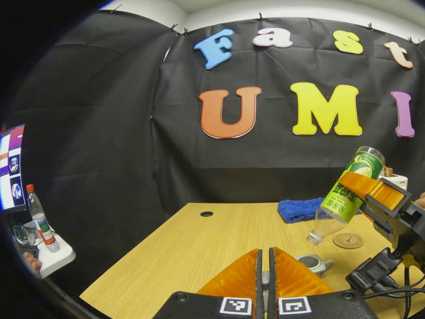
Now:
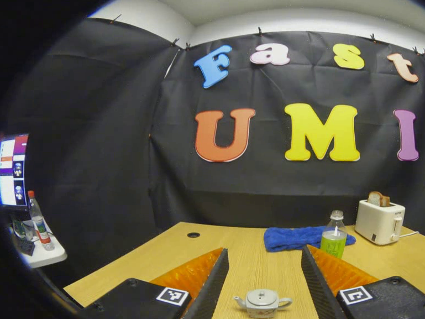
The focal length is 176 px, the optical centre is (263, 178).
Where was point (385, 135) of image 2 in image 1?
[384, 113]
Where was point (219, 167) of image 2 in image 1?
[226, 144]
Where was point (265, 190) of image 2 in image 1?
[275, 164]
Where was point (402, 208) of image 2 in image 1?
[405, 178]
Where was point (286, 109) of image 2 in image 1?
[292, 87]
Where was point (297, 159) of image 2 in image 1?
[304, 133]
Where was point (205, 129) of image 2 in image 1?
[211, 107]
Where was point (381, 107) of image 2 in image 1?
[379, 88]
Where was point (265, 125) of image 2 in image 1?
[272, 102]
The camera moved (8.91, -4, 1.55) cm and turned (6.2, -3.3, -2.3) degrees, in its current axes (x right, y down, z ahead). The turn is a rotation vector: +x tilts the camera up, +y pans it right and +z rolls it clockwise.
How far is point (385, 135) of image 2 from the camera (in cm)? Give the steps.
Same point in image 1: (384, 113)
Lens distortion: too large to triangulate
Depth by eye ≈ 66.7 cm
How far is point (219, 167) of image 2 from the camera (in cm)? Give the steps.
Same point in image 1: (226, 144)
Lens distortion: too large to triangulate
Depth by eye ≈ 78.8 cm
